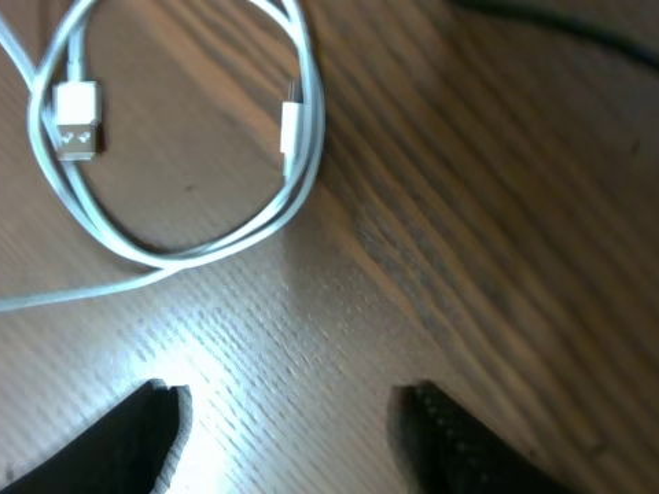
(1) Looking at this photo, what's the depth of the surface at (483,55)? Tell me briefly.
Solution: It's 16.0 centimeters away.
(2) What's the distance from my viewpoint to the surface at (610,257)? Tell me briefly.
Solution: The surface at (610,257) sits about 17.0 centimeters away.
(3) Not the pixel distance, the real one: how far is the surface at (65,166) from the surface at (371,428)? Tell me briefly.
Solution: Around 15.1 centimeters, point to point.
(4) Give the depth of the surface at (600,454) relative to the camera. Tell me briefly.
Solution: 17.7 centimeters, roughly.
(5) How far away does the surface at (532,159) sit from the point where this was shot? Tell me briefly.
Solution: 16.4 centimeters.
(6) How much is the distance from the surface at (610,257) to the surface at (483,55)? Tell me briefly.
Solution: Estimated: 8.6 centimeters.
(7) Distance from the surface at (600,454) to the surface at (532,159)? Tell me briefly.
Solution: Roughly 11.5 centimeters in a straight line.
